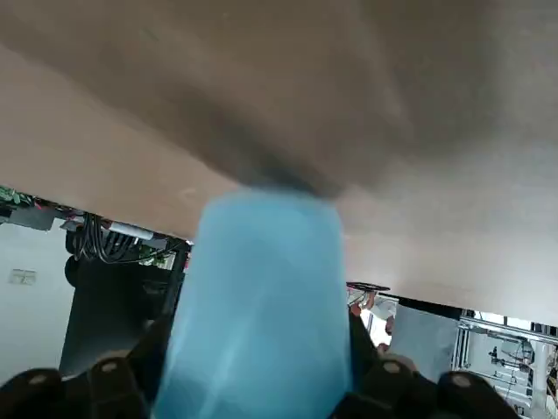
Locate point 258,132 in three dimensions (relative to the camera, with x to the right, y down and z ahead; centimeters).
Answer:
(-0.6, -2.3, 10.1)

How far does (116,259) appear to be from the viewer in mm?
705

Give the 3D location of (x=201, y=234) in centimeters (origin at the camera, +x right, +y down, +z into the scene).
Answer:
(-3.3, 1.1, 14.4)

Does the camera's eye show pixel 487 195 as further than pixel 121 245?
No

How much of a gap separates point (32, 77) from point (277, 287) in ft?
0.327

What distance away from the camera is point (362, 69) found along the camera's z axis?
0.064 metres

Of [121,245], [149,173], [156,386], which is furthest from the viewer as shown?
[121,245]

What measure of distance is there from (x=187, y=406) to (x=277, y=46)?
10.2 centimetres

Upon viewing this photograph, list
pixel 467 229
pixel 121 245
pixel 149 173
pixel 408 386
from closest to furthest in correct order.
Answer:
pixel 408 386 < pixel 467 229 < pixel 149 173 < pixel 121 245

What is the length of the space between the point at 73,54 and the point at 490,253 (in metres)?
0.211

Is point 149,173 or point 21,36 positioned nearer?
point 21,36

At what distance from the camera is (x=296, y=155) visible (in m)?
0.113

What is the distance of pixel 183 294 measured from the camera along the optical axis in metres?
0.134

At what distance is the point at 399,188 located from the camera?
0.391 feet

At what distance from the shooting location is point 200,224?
15.1cm

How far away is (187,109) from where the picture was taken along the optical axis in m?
0.096

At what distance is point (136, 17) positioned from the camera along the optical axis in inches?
2.57

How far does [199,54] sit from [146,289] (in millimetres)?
1127

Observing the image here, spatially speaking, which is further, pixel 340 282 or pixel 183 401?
pixel 340 282

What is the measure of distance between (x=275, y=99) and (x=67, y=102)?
0.076 metres

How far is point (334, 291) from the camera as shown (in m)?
0.130

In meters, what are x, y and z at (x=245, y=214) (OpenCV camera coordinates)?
(-0.013, 0.002, 0.132)

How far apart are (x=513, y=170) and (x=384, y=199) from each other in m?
0.053
